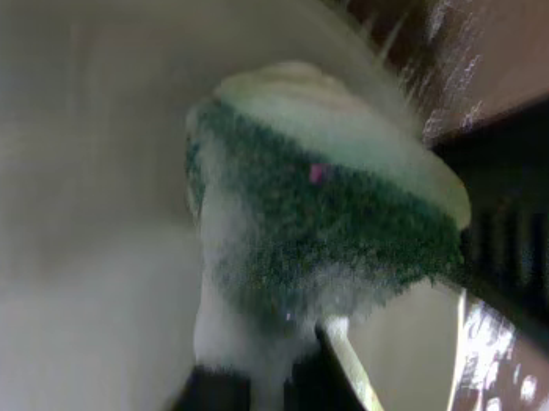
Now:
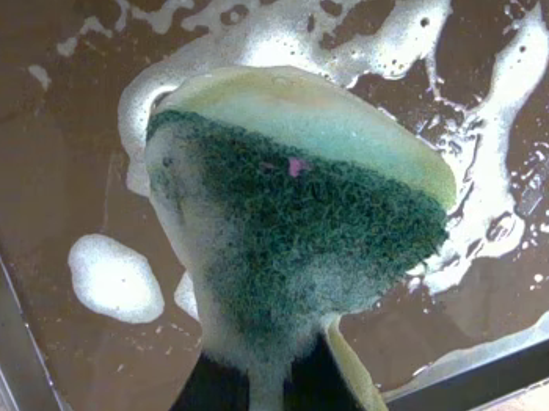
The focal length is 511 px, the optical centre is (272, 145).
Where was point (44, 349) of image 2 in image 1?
out of view
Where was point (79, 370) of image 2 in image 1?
out of view
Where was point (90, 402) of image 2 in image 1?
out of view
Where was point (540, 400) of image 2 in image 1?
out of view
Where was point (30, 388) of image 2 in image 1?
out of view
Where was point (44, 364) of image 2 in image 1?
out of view
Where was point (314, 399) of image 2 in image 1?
on the gripper
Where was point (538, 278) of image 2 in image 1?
out of view
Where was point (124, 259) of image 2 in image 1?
out of view
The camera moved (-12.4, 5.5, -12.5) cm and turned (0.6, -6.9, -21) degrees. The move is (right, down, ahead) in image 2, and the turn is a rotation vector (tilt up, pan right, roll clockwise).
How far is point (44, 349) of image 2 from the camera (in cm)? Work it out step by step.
Same point in image 1: out of view, so can't triangulate
Estimated depth ≈ 21.4 cm
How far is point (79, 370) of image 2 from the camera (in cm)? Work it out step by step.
Same point in image 1: out of view, so can't triangulate
Estimated depth ≈ 22.3 cm
